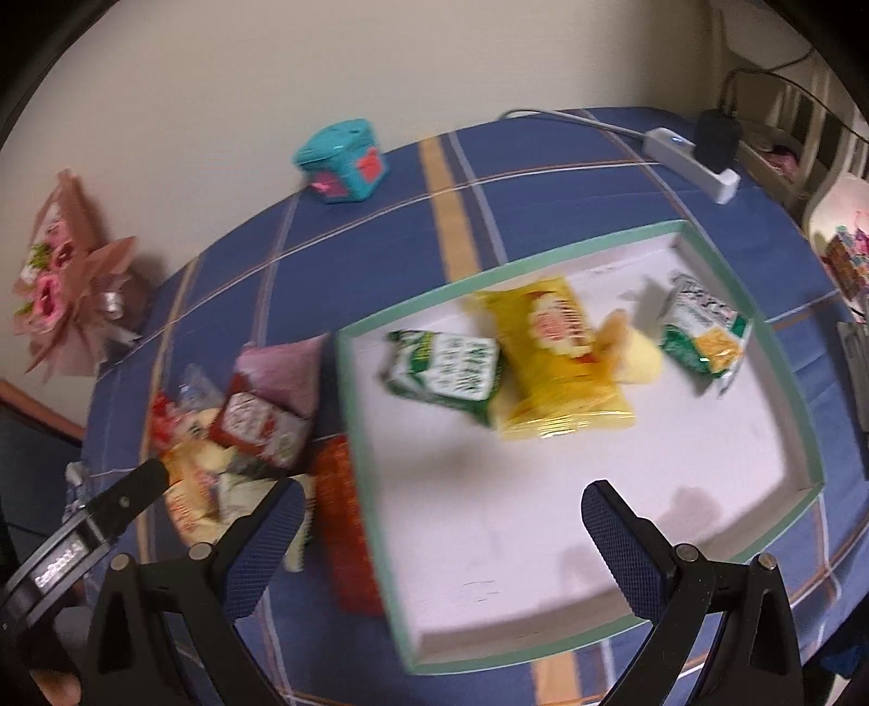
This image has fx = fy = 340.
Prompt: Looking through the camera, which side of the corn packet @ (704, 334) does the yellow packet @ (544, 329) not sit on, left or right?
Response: Right.

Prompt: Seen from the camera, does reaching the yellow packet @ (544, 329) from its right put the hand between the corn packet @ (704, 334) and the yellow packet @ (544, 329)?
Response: Yes.

